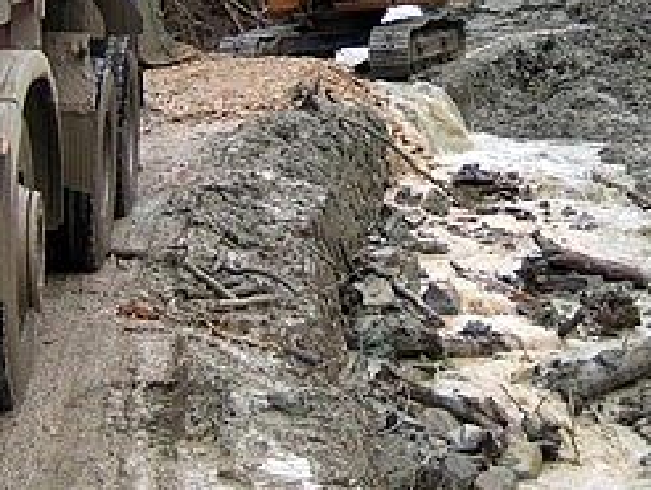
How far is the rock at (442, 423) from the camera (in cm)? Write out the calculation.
Opposite edges: (419, 415), (459, 430)
Real size: about 22.1 cm
Apparent size = sqrt((459 - 419)^2 + (430 - 415)^2) = 43 px
Focal length: about 1490 px
Depth = focal length * real size / apparent size = 1490 * 22.1 / 43 = 765.8 cm
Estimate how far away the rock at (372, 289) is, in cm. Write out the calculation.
Opposite edges: (352, 287), (392, 287)
Real size: about 27.5 cm
Apparent size = 392 - 352 = 40 px
Depth = focal length * real size / apparent size = 1490 * 27.5 / 40 = 1024.4 cm
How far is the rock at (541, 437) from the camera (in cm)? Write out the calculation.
Opposite edges: (525, 414), (558, 459)
Real size: about 30.0 cm
Apparent size = sqrt((558 - 525)^2 + (459 - 414)^2) = 56 px
Depth = focal length * real size / apparent size = 1490 * 30.0 / 56 = 798.2 cm
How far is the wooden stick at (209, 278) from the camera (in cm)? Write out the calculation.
Opposite edges: (180, 260), (236, 300)
Real size: about 36.6 cm
Apparent size = sqrt((236 - 180)^2 + (300 - 260)^2) = 69 px
Depth = focal length * real size / apparent size = 1490 * 36.6 / 69 = 790.3 cm
